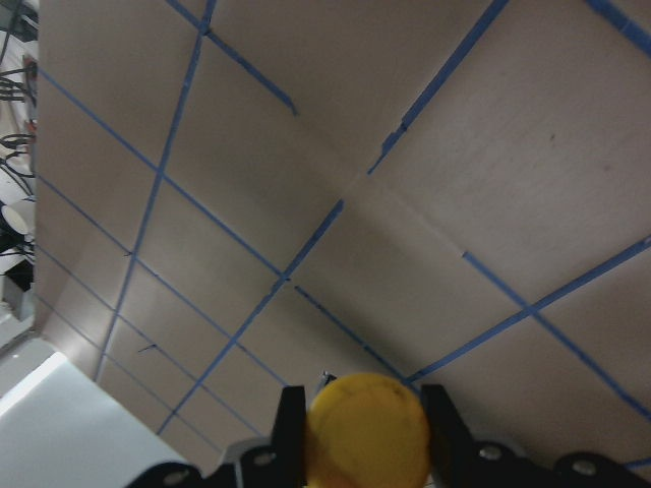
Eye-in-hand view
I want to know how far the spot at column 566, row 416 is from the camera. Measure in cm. Around 59.5 cm.
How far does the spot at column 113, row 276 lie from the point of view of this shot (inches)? About 37.5 in.
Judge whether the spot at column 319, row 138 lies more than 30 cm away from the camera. Yes.
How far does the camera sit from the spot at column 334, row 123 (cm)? Around 51.0 cm.
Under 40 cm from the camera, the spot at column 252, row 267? No.
